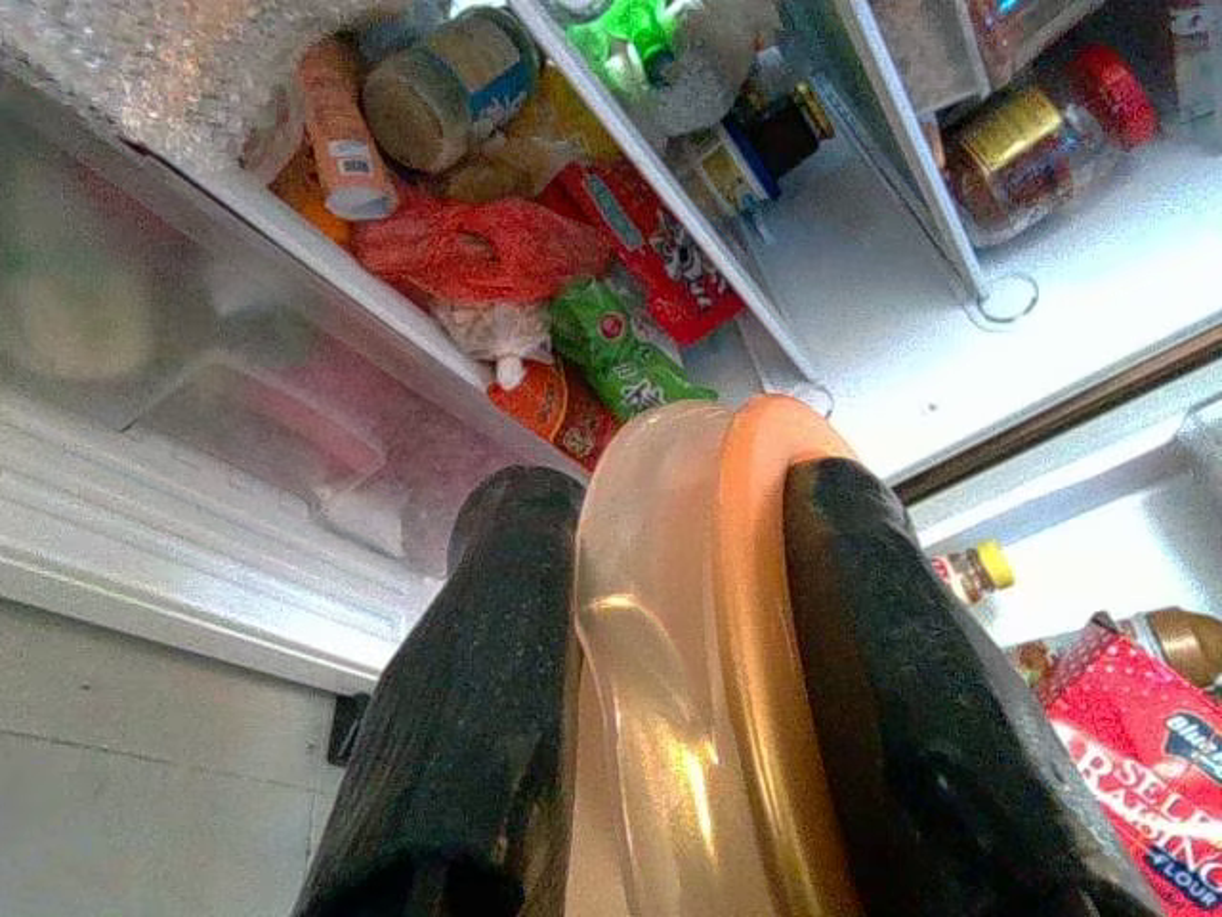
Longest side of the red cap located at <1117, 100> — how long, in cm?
Around 7.9 centimetres long.
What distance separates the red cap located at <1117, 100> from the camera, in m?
I'd say 0.544 metres.
